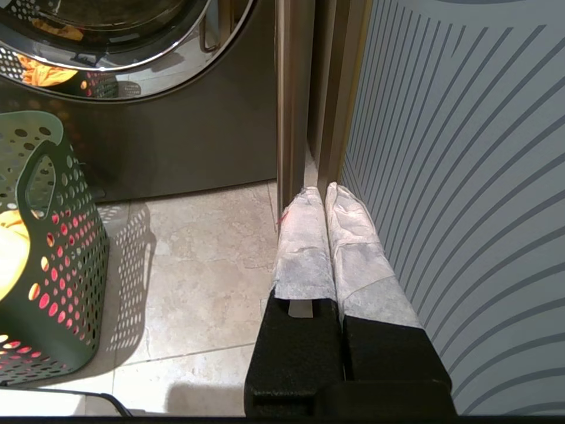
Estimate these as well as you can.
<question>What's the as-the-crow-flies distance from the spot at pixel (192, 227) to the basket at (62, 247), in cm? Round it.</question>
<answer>33 cm</answer>
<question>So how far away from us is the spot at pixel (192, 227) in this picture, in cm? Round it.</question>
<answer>89 cm</answer>
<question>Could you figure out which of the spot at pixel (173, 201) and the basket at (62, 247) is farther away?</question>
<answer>the spot at pixel (173, 201)</answer>
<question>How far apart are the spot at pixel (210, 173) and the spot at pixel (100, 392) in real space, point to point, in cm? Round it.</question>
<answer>48 cm</answer>
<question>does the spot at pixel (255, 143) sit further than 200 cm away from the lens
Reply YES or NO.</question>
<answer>NO</answer>
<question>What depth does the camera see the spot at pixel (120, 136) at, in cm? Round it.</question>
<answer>76 cm</answer>
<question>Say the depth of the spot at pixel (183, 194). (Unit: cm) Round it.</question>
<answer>94 cm</answer>
